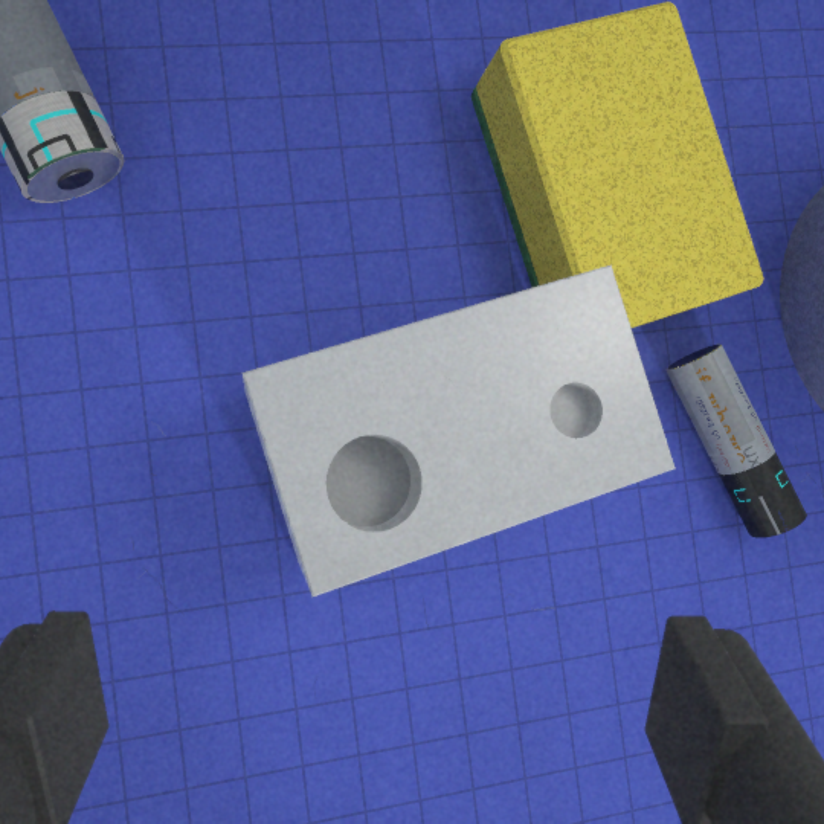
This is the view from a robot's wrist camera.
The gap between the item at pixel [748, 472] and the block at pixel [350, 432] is 4.0 centimetres.
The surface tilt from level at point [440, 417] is 0°.
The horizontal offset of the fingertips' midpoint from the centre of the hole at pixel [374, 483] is 3.0 centimetres.
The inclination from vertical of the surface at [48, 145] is 83°.
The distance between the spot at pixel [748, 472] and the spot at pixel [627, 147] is 12.1 centimetres.
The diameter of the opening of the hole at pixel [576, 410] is 1.6 centimetres.
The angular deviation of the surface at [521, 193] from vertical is 0°.
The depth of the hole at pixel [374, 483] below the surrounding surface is 1.5 centimetres.
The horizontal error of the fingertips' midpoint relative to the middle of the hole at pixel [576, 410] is 8.4 centimetres.
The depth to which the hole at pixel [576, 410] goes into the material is 0.7 centimetres.
